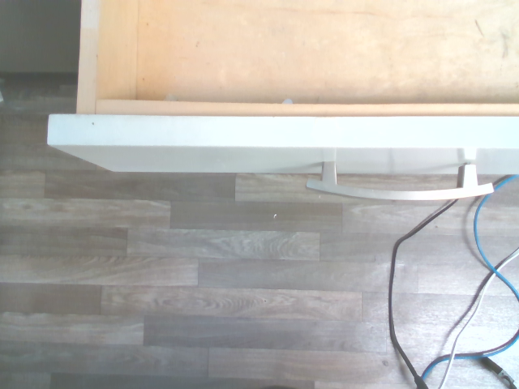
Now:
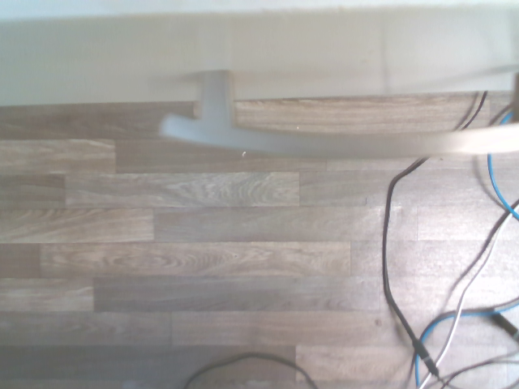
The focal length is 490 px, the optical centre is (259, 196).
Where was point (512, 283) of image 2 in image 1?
[497, 332]
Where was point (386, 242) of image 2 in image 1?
[391, 294]
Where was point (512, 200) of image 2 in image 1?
[495, 262]
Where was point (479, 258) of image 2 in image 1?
[469, 309]
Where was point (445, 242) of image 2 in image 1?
[441, 295]
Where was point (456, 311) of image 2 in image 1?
[450, 355]
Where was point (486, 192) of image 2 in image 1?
[474, 255]
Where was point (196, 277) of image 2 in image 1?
[231, 318]
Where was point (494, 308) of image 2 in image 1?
[482, 353]
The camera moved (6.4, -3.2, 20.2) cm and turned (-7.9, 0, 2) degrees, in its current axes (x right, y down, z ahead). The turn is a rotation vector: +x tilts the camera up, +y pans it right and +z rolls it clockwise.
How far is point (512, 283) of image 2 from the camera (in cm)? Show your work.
In image 1: (497, 332)
Lens distortion: small
With the camera's turn undone = (497, 332) rotated by (7.9, 0, -2) degrees = (494, 253)
Shift in y = 253 - 283 = -30 px
Pixels from centre = 253 - 196 = 57 px
Depth = (focal length · move down - pixels from centre · move ahead) / shift = (490 · (-3.2) - 57 · 20.2) / (-30) = (-1568 - 1151.4) / (-30) = -2719.4 / (-30) = 90.6 cm
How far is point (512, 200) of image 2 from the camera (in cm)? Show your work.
In image 1: (495, 262)
Lens distortion: small
With the camera's turn undone = (495, 262) rotated by (7.9, 0, -2) degrees = (494, 186)
Shift in x = 494 - 512 = -18 px
Pixels from centre = 494 - 259 = 235 px
Depth = (focal length · move right - pixels from centre · move ahead) / shift = (490 · 6.4 - 235 · 20.2) / (-18) = (3136 - 4747) / (-18) = -1611 / (-18) = 89.5 cm
